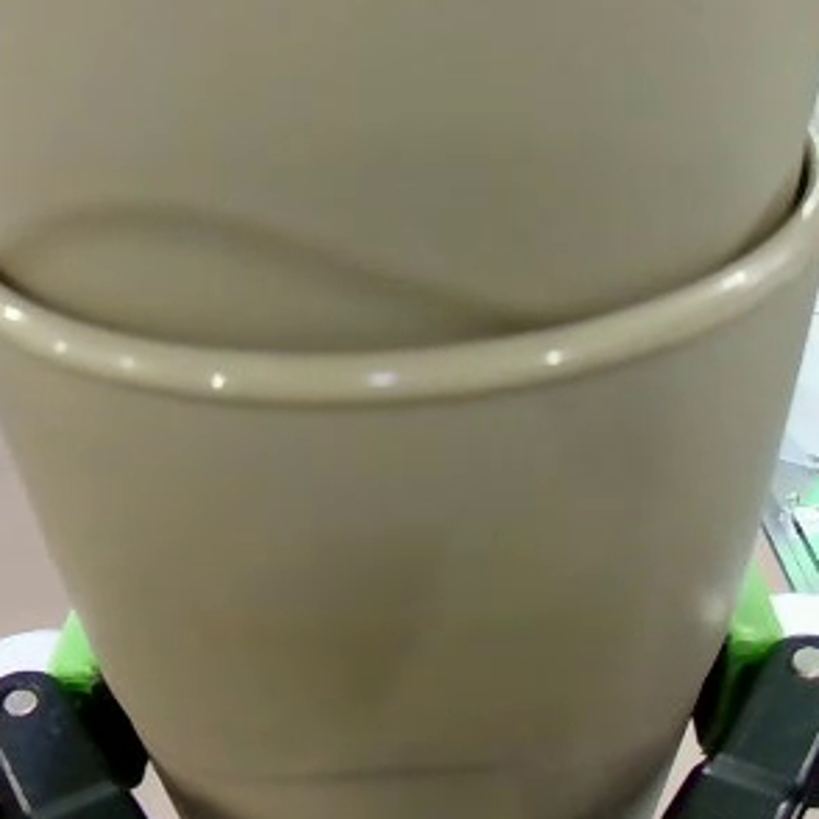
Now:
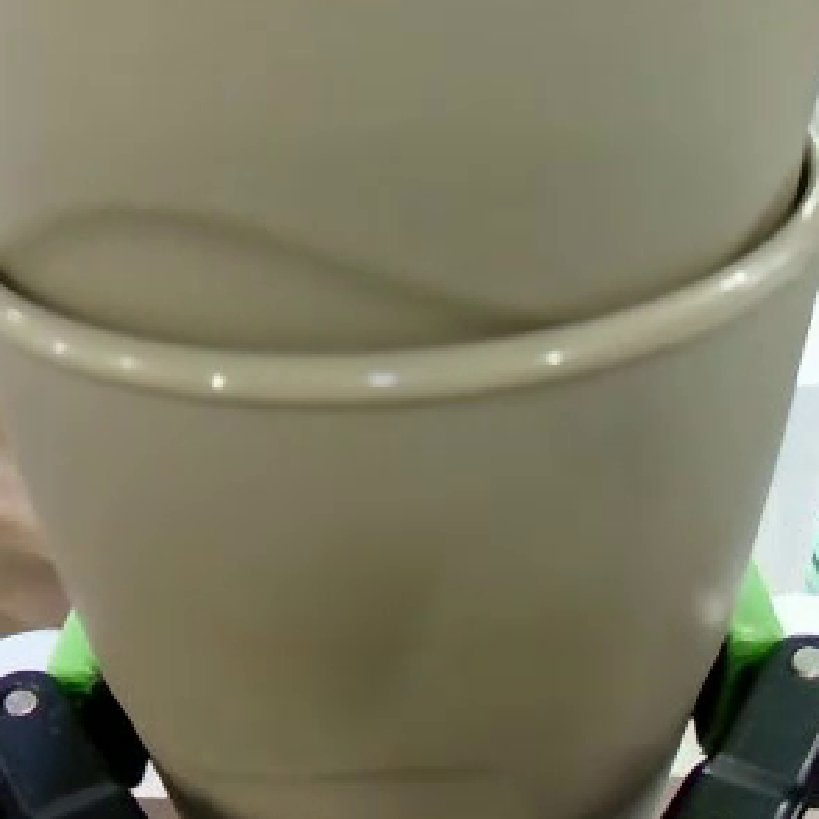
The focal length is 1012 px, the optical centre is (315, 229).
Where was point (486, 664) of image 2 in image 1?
[474, 663]
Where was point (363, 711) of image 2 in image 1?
[351, 710]
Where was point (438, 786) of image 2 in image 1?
[428, 786]
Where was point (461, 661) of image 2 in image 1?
[448, 660]
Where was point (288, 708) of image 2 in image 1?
[275, 707]
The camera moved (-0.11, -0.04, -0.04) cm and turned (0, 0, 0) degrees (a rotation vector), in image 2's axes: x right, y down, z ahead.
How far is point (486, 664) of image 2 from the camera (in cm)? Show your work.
Same point in image 1: (474, 663)
Lens distortion: too large to triangulate
Depth ≈ 7.8 cm
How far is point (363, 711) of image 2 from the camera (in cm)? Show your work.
Same point in image 1: (351, 710)
Lens distortion: too large to triangulate
Depth ≈ 8.1 cm
